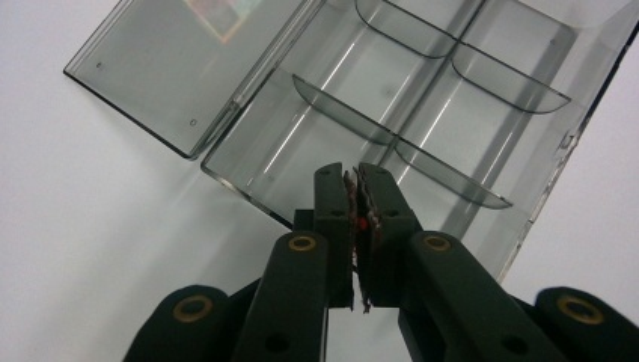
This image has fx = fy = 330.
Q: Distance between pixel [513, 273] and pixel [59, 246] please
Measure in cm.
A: about 24.0 cm
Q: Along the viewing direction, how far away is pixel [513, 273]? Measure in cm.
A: about 16.5 cm
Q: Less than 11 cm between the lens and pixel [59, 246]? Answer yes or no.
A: no
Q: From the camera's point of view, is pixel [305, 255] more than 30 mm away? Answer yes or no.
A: yes
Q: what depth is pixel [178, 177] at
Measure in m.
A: about 0.181 m
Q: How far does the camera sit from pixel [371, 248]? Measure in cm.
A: about 8.1 cm
